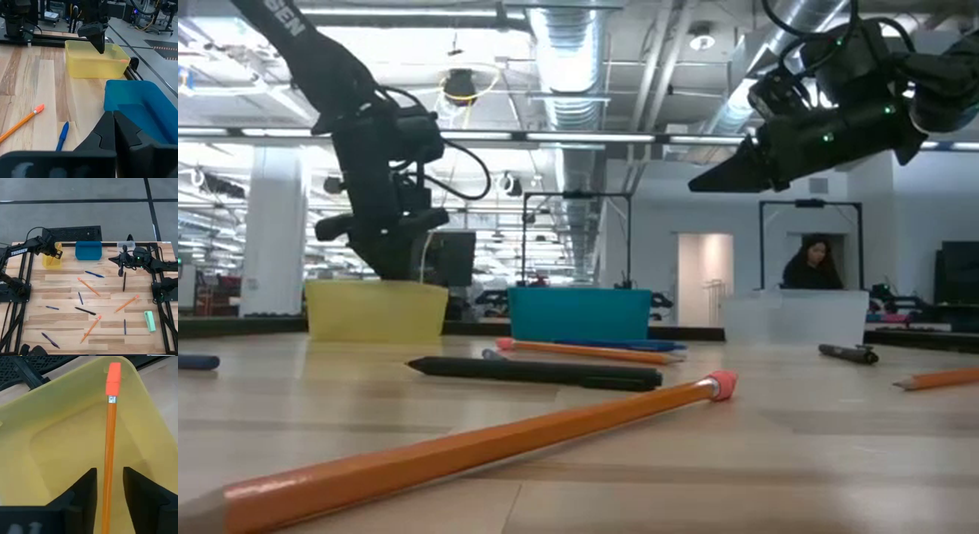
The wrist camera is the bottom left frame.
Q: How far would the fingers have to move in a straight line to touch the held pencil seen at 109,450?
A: Looks like 0.8 in.
